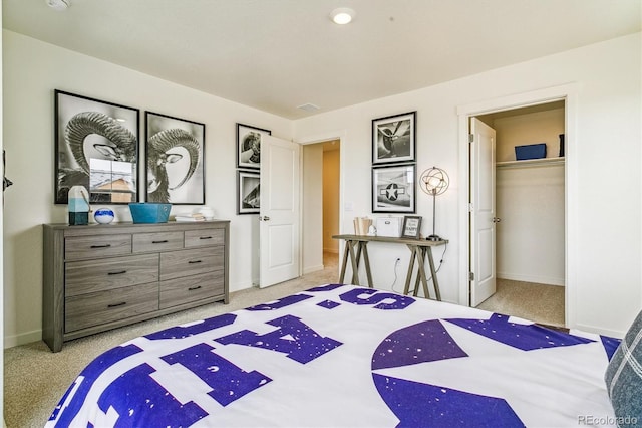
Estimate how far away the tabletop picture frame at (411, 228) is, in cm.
370.9
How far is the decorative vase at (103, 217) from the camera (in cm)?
277.1
